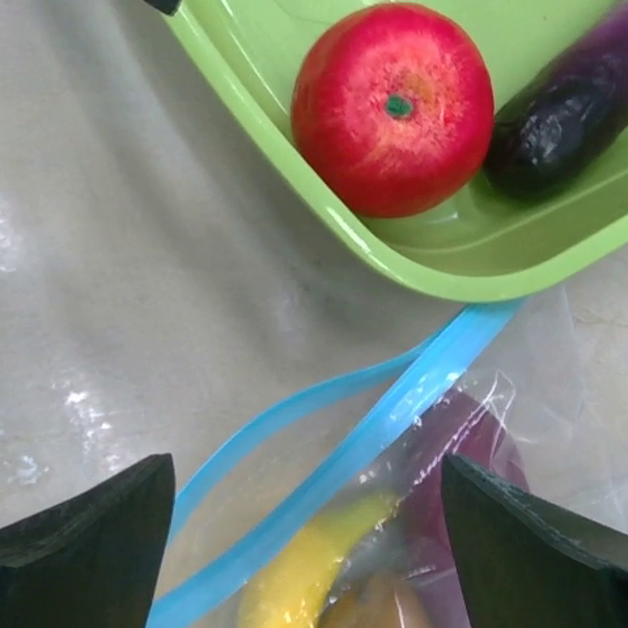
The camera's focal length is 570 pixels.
### To tow the yellow banana farther from the red apple, which way should the robot drag it, right or left?
left

### Cutting a strip off one side of this photo to lose the red apple but keep the purple eggplant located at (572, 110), which side should I cut, left or right?
left

### Knock the purple eggplant into the yellow banana: which way does the yellow banana go on camera, left or right?
left

### Viewing this photo on a small screen that starts at the top and scrolls down, which of the red apple or the yellow banana comes into view last?
the yellow banana

